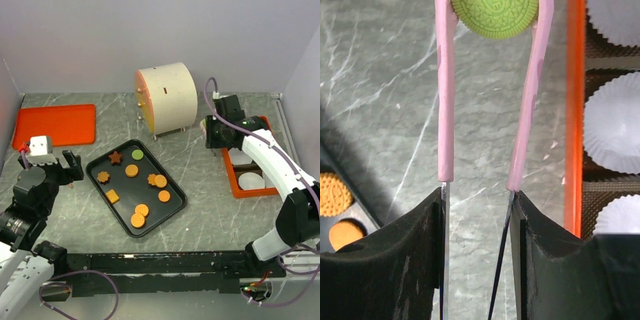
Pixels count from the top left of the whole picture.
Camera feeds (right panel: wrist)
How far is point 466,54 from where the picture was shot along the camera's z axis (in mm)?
283

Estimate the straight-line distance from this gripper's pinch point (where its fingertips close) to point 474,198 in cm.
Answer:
16.8

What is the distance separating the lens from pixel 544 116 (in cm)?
28.7

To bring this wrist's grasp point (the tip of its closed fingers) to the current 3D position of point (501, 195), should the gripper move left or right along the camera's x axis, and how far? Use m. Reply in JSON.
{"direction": "right", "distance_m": 0.023}

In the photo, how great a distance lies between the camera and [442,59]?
125 millimetres

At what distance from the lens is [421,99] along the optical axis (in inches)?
11.74

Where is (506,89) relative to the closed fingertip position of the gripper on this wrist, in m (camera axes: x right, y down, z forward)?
(0.026, -0.088, 0.136)

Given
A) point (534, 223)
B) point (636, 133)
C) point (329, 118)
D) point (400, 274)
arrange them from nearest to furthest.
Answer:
point (400, 274) → point (534, 223) → point (636, 133) → point (329, 118)

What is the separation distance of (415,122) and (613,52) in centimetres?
20.1

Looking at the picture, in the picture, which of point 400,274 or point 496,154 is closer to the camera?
point 400,274

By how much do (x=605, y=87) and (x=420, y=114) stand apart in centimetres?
18.1

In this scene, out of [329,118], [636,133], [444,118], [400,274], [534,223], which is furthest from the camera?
[329,118]

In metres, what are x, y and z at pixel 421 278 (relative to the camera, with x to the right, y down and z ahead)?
(-0.018, 0.037, 0.090)

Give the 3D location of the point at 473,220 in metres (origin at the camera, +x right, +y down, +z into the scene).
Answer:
(-0.007, 0.067, 0.321)

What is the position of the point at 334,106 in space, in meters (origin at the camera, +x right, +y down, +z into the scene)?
(-0.154, -0.057, 0.311)

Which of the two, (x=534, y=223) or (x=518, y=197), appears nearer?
(x=534, y=223)

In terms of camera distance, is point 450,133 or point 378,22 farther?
point 378,22

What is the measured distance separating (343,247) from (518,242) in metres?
0.057

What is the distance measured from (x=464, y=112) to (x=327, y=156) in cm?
15.0

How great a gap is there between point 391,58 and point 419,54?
0.029 m

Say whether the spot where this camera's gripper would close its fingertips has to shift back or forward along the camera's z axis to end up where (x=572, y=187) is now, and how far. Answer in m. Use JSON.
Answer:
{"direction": "forward", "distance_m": 0.106}

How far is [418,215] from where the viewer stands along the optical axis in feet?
0.341

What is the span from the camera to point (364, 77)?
0.986 ft

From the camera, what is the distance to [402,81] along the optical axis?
29.6 cm

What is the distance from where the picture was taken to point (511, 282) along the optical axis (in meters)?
0.332

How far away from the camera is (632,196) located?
27.8 centimetres

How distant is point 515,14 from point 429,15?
0.598ft
